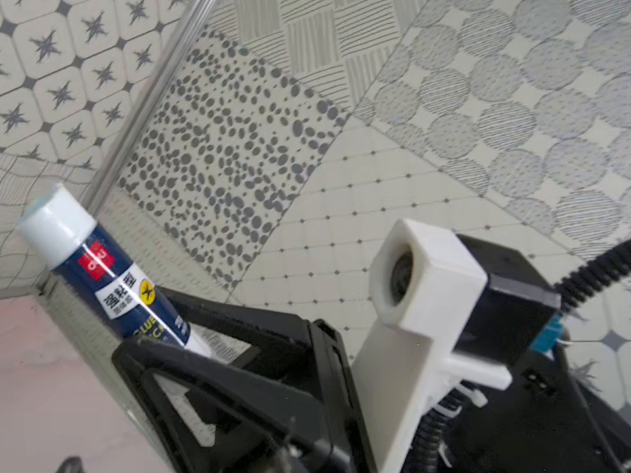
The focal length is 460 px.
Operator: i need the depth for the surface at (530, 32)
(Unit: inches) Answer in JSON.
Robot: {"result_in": 27.9}
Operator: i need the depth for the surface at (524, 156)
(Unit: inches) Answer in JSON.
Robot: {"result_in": 27.9}
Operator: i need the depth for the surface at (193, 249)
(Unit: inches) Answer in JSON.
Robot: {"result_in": 32.1}
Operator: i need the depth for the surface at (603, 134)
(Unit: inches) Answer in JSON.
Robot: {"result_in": 27.2}
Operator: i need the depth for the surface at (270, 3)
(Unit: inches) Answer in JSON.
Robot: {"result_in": 31.2}
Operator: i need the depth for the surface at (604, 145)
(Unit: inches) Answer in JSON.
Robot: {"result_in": 27.2}
